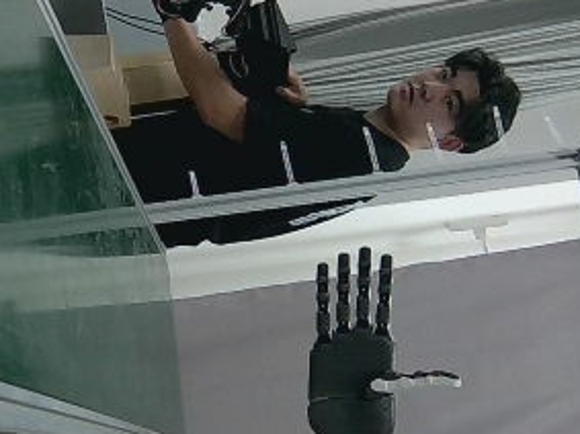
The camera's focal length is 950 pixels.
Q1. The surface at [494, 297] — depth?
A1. Close to 5.5 feet.

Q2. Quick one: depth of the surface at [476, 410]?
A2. It's about 5.3 feet away.

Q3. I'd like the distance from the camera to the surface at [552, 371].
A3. 5.3 feet, roughly.

